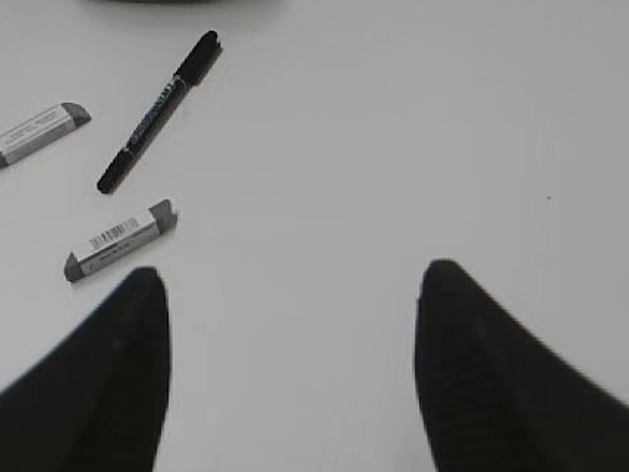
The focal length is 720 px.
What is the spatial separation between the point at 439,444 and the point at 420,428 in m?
0.24

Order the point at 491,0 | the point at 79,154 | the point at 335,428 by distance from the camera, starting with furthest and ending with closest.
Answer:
the point at 491,0, the point at 79,154, the point at 335,428

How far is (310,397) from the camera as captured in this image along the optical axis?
349 millimetres

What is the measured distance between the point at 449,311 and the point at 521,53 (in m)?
0.41

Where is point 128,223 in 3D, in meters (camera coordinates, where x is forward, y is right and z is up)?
(0.381, -0.099, 0.007)

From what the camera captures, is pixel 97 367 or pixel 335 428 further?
pixel 335 428

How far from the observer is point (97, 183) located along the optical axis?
0.41 m

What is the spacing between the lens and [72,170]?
1.371 ft

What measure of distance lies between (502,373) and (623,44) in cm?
45.9

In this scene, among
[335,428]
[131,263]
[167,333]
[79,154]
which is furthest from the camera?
[79,154]

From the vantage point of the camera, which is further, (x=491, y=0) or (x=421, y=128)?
(x=491, y=0)

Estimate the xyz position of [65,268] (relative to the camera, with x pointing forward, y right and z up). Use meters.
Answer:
(0.369, -0.127, -0.017)

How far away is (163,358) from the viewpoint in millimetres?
116

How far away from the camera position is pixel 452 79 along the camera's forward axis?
46.1cm

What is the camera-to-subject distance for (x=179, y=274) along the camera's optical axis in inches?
15.05

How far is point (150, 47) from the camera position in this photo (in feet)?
1.55

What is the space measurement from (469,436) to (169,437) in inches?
10.45

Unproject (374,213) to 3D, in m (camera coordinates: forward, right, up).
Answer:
(0.405, 0.034, 0.013)

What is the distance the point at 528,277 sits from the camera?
0.39m

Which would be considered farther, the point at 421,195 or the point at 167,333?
the point at 421,195

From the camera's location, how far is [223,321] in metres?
0.37

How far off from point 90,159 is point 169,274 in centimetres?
9.6

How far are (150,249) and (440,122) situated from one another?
0.19 m
